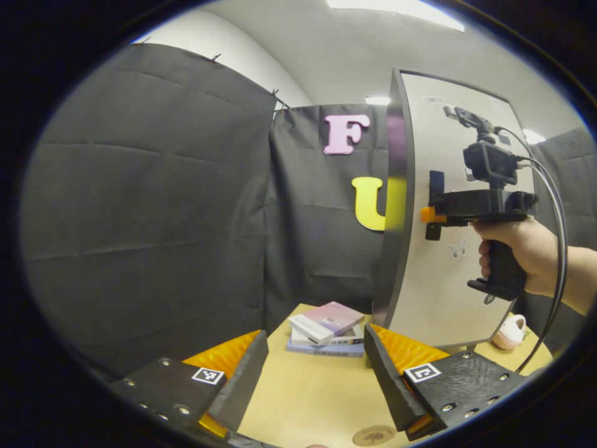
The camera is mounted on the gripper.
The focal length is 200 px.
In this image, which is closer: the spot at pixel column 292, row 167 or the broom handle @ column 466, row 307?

I don't see a broom handle.

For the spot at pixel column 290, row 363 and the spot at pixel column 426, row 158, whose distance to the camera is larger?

That's the spot at pixel column 290, row 363.

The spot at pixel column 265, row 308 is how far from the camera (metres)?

Somewhere near 1.192 m.

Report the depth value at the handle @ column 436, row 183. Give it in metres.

Roughly 0.321 m from the viewpoint.

